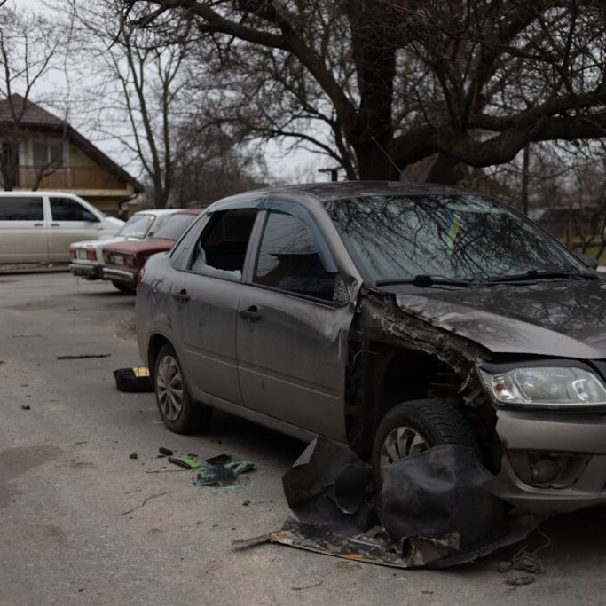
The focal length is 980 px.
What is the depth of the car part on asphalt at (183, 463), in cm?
635.9
